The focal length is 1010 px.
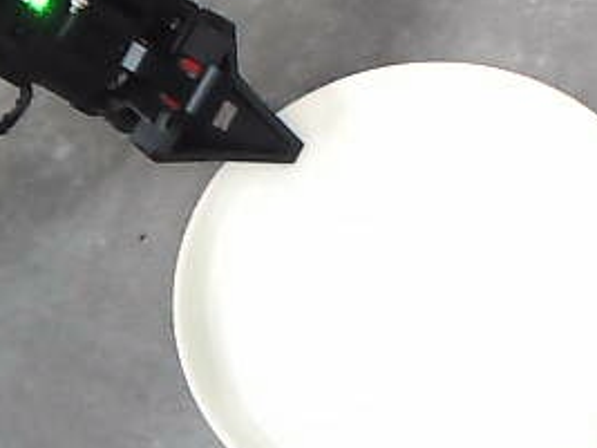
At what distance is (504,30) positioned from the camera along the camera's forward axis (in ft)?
1.713

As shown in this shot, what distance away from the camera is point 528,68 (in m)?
0.503

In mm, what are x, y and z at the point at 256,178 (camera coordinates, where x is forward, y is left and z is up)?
(472, 20, 21)

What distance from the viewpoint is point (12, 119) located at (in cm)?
51.4

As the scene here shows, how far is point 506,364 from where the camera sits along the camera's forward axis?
40.8cm

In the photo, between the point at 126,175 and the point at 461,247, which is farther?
the point at 126,175

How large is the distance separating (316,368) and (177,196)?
0.130 metres

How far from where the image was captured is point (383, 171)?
1.510ft

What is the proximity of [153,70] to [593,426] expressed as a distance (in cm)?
22.3

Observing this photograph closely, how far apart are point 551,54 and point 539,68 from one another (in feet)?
0.033

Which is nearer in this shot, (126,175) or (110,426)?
(110,426)

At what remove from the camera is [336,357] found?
426mm

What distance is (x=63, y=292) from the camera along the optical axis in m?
0.490

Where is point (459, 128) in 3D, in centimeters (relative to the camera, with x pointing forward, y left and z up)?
(45.7, -7.3, 4.3)

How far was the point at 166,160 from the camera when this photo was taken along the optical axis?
17.06 inches

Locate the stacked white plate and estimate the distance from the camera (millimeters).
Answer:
(425, 299), 432 millimeters

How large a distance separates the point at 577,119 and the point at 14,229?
282 mm

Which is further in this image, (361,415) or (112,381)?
(112,381)
